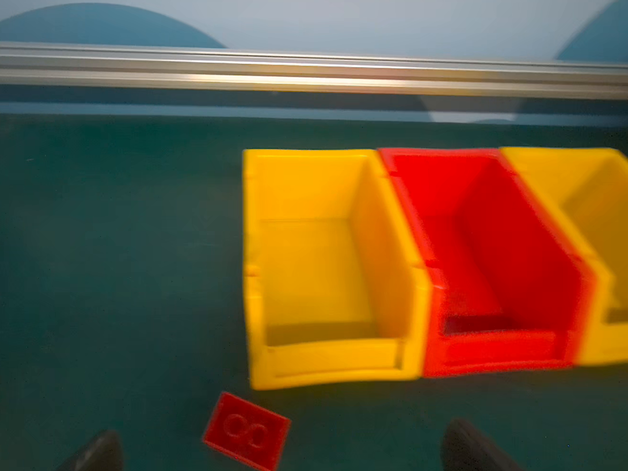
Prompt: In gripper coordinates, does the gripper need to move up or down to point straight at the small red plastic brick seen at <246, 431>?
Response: Down.

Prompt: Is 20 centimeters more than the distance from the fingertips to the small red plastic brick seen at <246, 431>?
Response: Yes.

